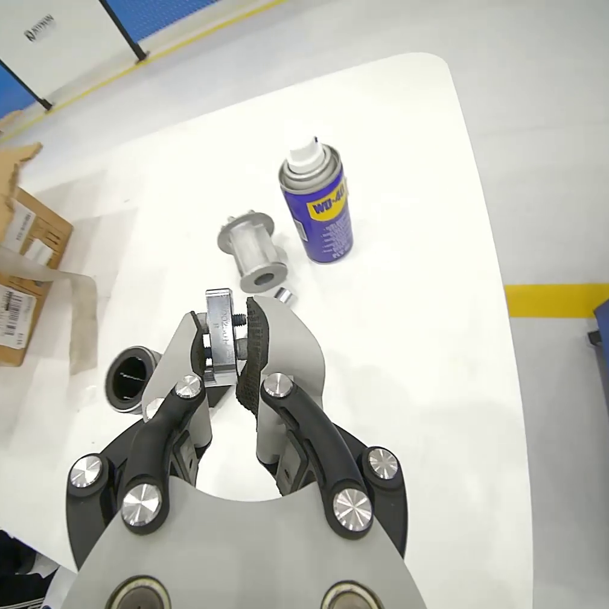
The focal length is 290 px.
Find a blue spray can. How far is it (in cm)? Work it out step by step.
Position in the image: (313, 184)
Edges: (290, 210), (346, 191)
Apparent size = sqrt((346 - 290)**2 + (210 - 191)**2) = 59 px
Actual size ~ 4.2 cm
Depth = focal length * actual size / apparent size = 290 * 4.2 / 59 = 20.6 cm
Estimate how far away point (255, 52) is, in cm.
184.2
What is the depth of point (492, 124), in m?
1.026
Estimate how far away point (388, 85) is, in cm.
32.8
